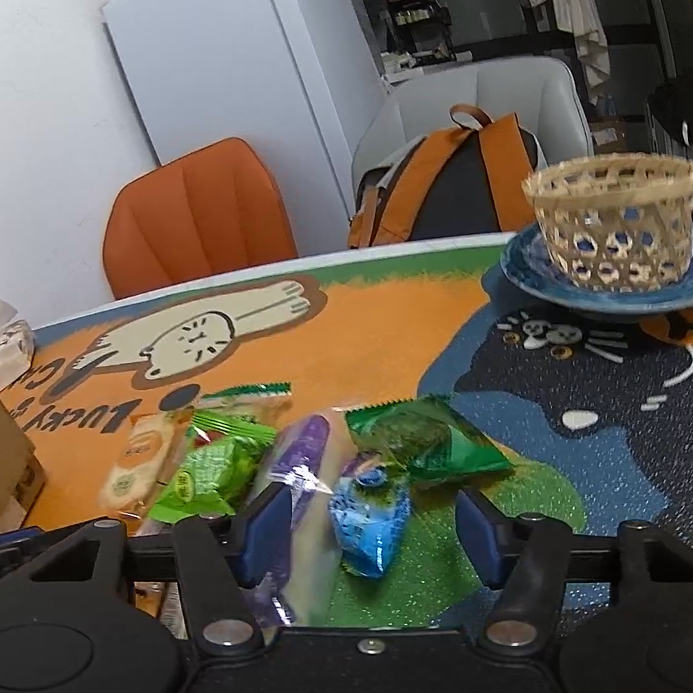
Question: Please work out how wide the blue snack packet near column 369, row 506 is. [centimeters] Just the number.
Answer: 3

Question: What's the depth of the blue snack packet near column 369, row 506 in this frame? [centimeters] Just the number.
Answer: 17

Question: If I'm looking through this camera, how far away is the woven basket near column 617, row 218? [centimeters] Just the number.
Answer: 22

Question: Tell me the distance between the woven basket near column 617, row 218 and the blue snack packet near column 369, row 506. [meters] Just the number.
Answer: 0.19

